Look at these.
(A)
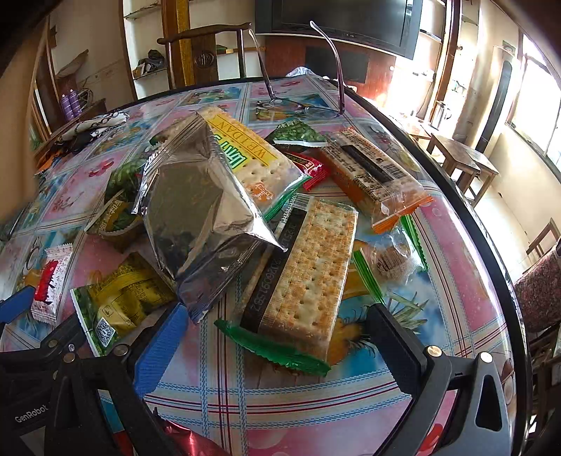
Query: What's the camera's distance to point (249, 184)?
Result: 4.9 in.
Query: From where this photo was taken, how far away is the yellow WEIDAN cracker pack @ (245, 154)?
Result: 5.1 in.
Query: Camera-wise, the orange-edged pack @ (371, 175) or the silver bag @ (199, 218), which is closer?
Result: The silver bag.
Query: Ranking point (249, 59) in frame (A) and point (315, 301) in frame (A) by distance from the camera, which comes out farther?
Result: Point (249, 59) in frame (A).
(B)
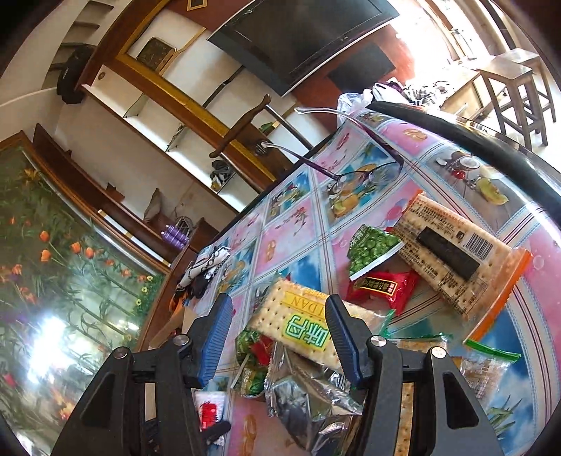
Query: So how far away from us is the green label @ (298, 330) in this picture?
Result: 5.7 in.
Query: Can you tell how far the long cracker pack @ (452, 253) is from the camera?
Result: 4.3 in.
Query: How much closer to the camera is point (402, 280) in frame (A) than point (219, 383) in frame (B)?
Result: 5.4 in.
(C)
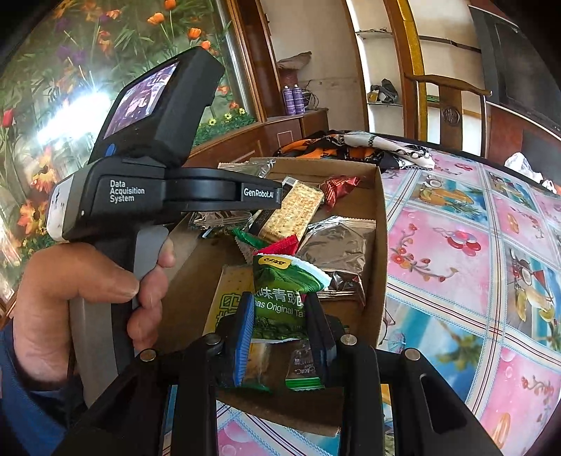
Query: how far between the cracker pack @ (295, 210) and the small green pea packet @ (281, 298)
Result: 4.2 in.
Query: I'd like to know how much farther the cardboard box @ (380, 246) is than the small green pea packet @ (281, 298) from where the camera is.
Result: 1.9 in.
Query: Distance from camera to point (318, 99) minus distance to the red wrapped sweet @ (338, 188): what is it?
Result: 46.5 in.
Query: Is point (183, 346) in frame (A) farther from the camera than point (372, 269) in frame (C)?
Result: No.
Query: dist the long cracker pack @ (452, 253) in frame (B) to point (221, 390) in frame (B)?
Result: 11.6 in.
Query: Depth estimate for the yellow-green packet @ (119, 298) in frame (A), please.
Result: 3.9 in.
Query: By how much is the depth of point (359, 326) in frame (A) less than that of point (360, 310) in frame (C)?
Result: 1.5 in.
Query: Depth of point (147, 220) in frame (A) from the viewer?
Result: 4.2 in.
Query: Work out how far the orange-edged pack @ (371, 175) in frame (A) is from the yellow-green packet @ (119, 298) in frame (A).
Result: 7.7 in.
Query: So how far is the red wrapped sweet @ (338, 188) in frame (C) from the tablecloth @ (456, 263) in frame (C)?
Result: 6.1 in.
